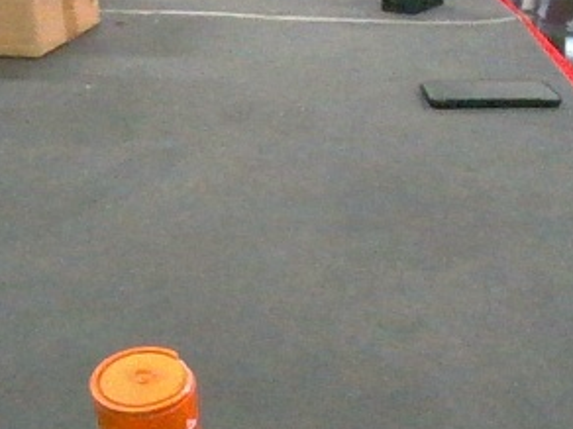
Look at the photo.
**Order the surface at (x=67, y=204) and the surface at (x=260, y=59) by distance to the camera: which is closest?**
the surface at (x=67, y=204)

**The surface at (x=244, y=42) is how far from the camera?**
131.0 cm

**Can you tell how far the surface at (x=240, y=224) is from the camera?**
69.1 cm

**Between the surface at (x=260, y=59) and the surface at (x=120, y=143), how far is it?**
38.7 cm

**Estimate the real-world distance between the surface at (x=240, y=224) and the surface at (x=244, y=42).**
68.1 cm

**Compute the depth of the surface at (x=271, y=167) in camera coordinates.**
81.4 cm

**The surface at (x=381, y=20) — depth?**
149.3 cm

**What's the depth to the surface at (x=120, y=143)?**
87.5 cm

